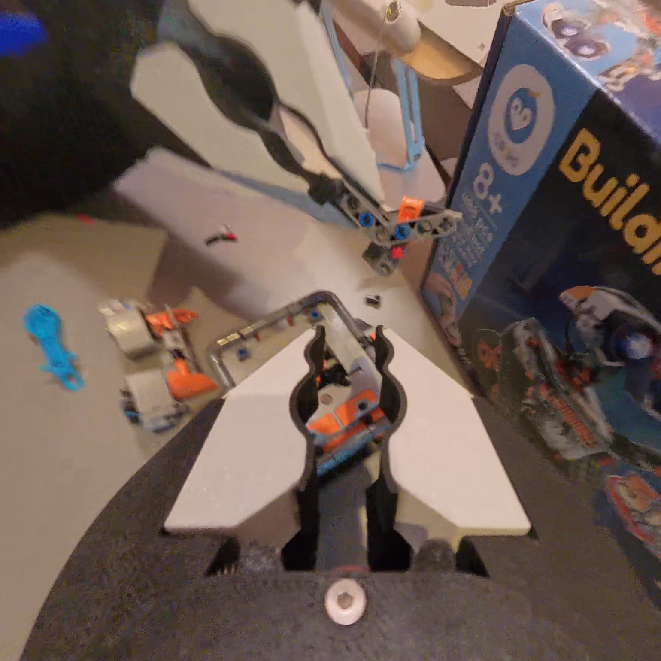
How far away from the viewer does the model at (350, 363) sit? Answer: About 0.199 m.
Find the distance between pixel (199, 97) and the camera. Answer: About 0.142 m.
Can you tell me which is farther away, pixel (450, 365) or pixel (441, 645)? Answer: Pixel (450, 365).
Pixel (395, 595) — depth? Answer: About 0.046 m.
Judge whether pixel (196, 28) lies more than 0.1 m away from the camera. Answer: Yes.
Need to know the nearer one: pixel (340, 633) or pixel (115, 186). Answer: Pixel (340, 633).
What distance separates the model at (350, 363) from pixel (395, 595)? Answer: About 0.154 m.
